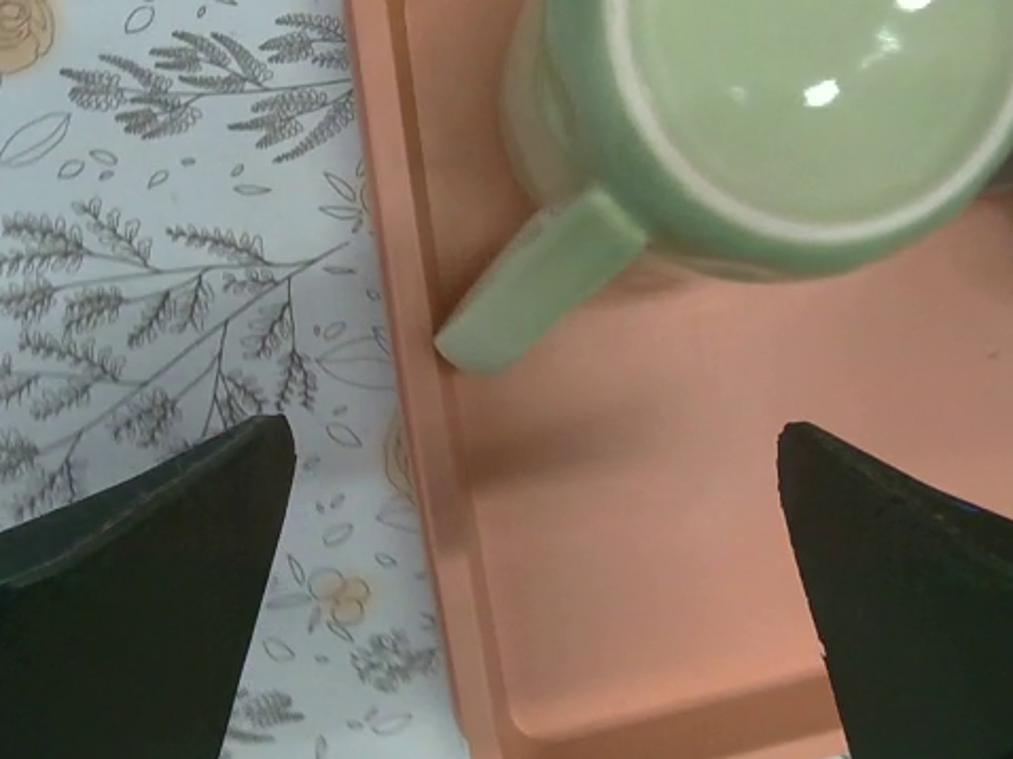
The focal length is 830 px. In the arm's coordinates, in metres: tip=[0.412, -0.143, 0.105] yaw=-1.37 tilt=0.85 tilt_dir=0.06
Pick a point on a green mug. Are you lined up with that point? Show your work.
Green mug: at (780, 45)
Where the gripper would land if lowered vertically: (497, 400)
Offset right in the picture: about 0.034 m
Offset up in the picture: about 0.063 m
Picture right, in the arm's axes = (cos(yaw), sin(yaw)) = (cos(-1.37), sin(-1.37)) = (0.199, -0.980)
Picture up, in the arm's axes = (-sin(yaw), cos(yaw)) = (0.980, 0.199)
Move = offset right * picture right + offset up * picture up = 0.034 * (0.199, -0.980) + 0.063 * (0.980, 0.199) = (0.069, -0.021) m
Goal = tip + move = (0.412, -0.143) + (0.069, -0.021) = (0.481, -0.164) m
Length of the move = sqrt(0.069^2 + (-0.021)^2) = 0.072 m
Lined up (within 0.02 m)? 0.072 >= 0.02, so no
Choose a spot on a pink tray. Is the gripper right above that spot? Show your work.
Pink tray: at (687, 543)
Where the gripper would land if lowered vertically: (497, 400)
Offset right in the picture: about 0.052 m
Offset up in the picture: about -0.039 m
Picture right, in the arm's axes = (cos(yaw), sin(yaw)) = (cos(-1.37), sin(-1.37)) = (0.199, -0.980)
Picture up, in the arm's axes = (-sin(yaw), cos(yaw)) = (0.980, 0.199)
Move = offset right * picture right + offset up * picture up = 0.052 * (0.199, -0.980) + (-0.039) * (0.980, 0.199) = (-0.028, -0.059) m
Goal = tip + move = (0.412, -0.143) + (-0.028, -0.059) = (0.384, -0.202) m
Length of the move = sqrt((-0.028)^2 + (-0.059)^2) = 0.065 m
Lined up (within 0.02 m)? 0.065 >= 0.02, so no
